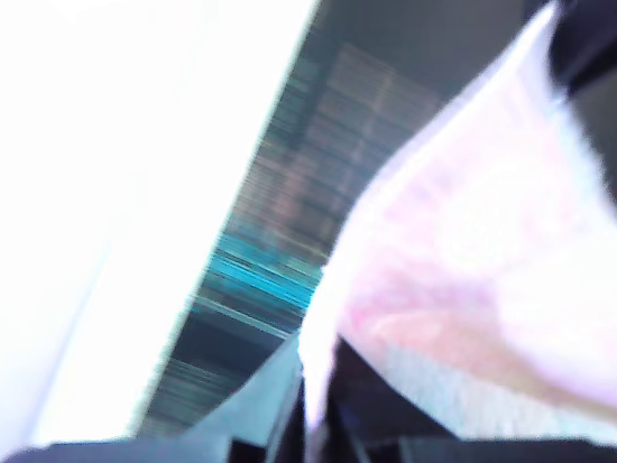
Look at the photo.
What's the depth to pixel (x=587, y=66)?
around 4.9 in
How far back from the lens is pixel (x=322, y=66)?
around 10.3 in
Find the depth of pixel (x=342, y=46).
around 10.4 in
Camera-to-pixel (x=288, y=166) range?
around 10.4 in
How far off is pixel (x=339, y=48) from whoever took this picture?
around 10.4 in
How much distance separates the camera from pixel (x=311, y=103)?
around 10.4 in
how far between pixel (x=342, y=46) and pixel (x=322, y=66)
around 0.6 in
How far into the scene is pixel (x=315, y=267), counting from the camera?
around 10.6 in
